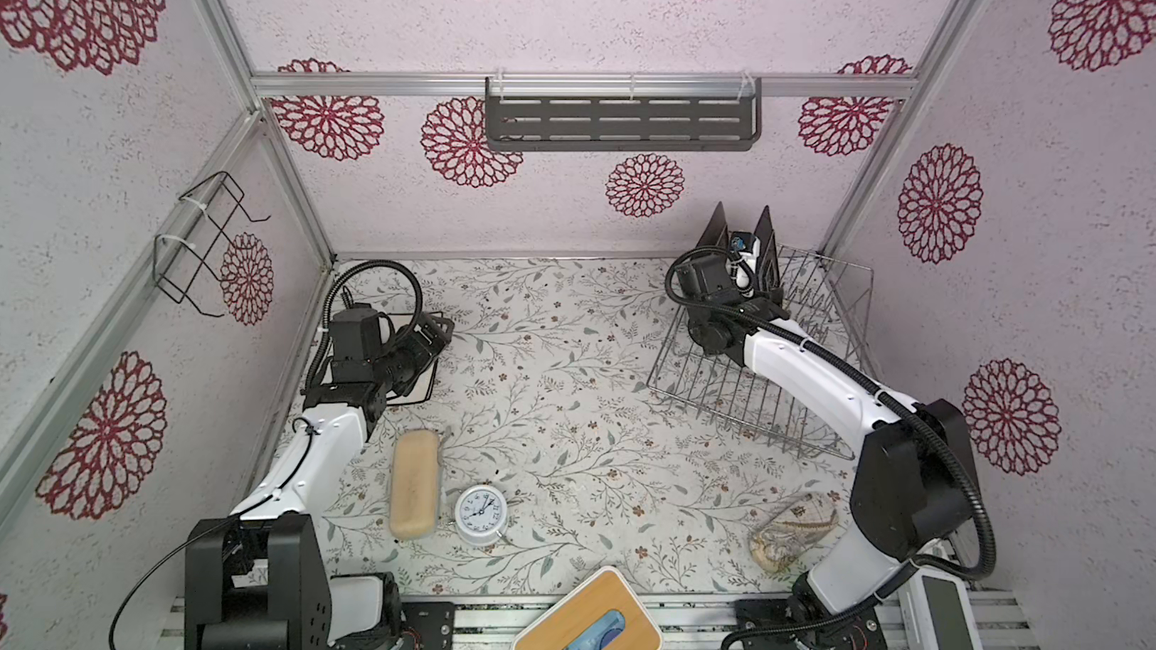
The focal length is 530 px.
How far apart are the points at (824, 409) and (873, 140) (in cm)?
76.7
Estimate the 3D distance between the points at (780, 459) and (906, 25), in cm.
76.6
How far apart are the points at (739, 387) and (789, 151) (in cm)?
49.3
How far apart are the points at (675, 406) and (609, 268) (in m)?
0.376
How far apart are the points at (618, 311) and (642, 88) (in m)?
0.444
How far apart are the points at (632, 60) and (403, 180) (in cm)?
51.9
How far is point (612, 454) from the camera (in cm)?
93.4
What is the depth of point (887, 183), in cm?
108.1
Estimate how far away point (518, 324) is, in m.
1.116
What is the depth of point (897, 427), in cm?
48.6
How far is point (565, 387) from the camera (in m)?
1.019
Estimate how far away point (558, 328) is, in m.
1.107
